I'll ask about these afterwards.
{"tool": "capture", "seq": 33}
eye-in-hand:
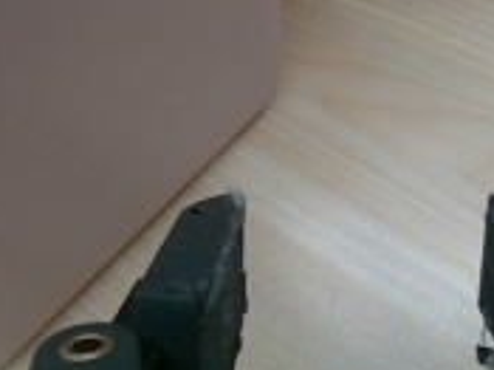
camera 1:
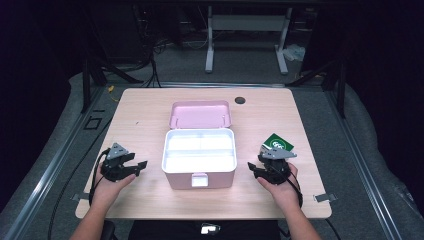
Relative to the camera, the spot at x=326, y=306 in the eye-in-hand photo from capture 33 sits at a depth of 6.6 inches.
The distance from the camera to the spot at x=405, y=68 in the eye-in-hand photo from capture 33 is 8.7 inches.
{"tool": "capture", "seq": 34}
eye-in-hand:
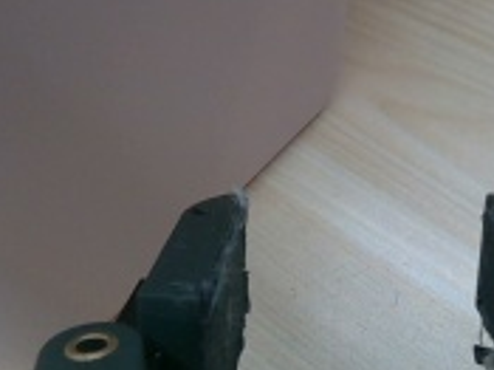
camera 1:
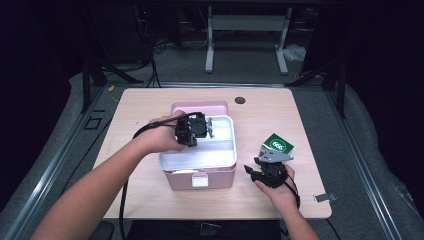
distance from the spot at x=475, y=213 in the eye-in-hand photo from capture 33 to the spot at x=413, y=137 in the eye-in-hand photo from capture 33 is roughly 1.4 inches
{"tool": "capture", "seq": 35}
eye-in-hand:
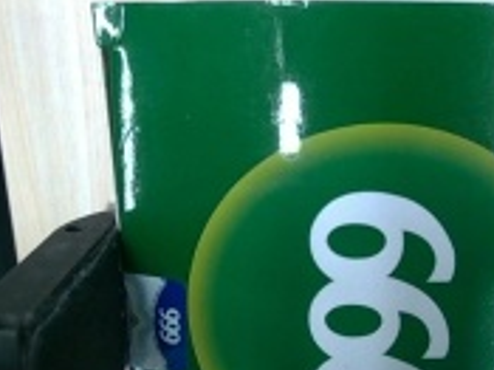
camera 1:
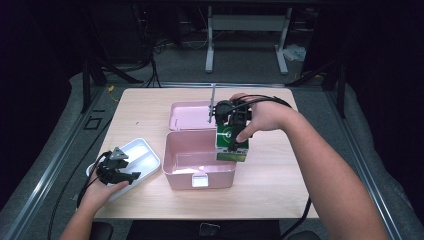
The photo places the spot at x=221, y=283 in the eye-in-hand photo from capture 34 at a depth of 3.0 inches.
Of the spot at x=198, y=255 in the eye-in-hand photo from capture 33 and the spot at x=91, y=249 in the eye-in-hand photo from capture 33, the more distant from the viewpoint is the spot at x=91, y=249 in the eye-in-hand photo from capture 33.
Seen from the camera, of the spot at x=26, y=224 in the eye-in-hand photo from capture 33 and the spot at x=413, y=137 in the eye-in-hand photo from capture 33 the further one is the spot at x=413, y=137 in the eye-in-hand photo from capture 33.
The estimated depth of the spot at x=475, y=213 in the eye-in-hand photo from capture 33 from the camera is 7.1 inches.
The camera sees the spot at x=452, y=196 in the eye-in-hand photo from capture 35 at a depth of 3.0 inches.
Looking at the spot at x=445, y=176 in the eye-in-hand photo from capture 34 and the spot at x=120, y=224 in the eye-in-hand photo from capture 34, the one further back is the spot at x=445, y=176 in the eye-in-hand photo from capture 34.
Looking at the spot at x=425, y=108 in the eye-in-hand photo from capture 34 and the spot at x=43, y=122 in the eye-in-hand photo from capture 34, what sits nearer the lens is the spot at x=43, y=122 in the eye-in-hand photo from capture 34.
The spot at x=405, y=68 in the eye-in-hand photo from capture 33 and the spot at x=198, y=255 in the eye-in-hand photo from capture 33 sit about 6.4 inches from each other.
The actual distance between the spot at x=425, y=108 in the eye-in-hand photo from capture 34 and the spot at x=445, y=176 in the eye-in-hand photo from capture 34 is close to 1.2 inches.
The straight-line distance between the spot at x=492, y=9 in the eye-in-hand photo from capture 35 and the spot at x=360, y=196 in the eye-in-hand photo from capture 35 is 1.1 inches.
